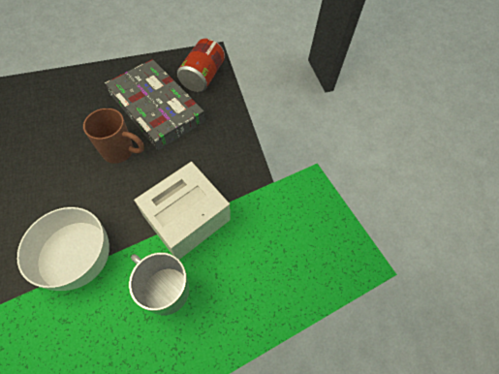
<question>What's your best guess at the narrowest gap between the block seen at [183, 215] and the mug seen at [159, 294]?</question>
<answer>approx. 11mm</answer>
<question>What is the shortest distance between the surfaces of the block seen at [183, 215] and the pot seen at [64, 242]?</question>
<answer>approx. 65mm</answer>
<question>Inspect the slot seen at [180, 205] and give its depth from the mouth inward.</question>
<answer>approx. 6mm</answer>
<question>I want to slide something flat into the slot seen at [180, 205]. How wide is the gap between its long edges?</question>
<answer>approx. 26mm</answer>
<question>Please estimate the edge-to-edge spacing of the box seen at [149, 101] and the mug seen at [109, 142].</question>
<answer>approx. 25mm</answer>
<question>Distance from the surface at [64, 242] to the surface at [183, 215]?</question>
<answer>approx. 228mm</answer>
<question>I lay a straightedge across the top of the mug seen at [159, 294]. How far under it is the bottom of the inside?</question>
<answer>approx. 76mm</answer>
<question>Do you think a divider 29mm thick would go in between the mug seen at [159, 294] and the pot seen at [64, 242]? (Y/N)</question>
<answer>Y</answer>
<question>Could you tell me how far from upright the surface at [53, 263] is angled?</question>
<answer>approx. 90 deg</answer>
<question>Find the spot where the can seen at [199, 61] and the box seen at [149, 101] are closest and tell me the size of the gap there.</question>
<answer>approx. 14mm</answer>
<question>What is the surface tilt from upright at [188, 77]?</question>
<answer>approx. 0 deg</answer>
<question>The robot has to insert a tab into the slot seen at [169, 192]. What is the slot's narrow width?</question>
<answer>approx. 16mm</answer>
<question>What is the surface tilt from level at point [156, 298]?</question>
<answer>approx. 0 deg</answer>
